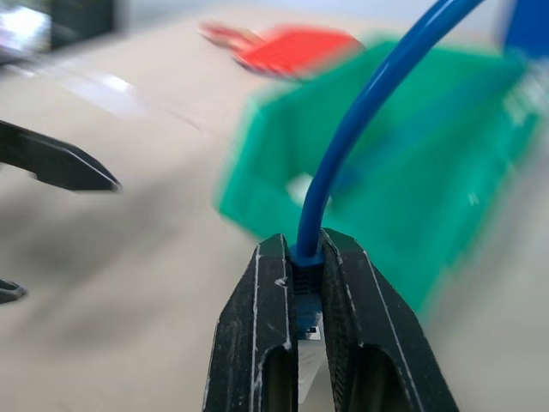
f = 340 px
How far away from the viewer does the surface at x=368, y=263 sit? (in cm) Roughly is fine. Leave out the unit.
7
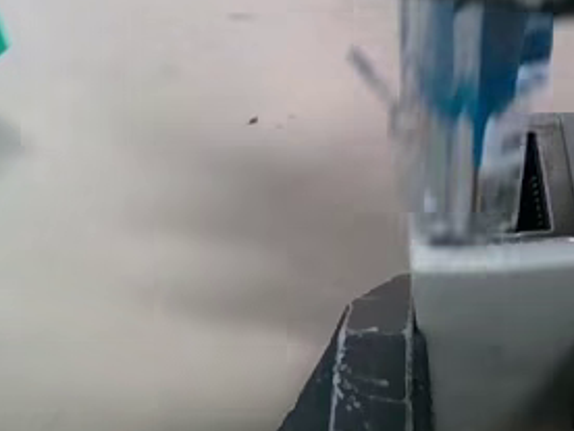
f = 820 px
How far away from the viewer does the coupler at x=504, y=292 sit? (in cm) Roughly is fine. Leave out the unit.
7
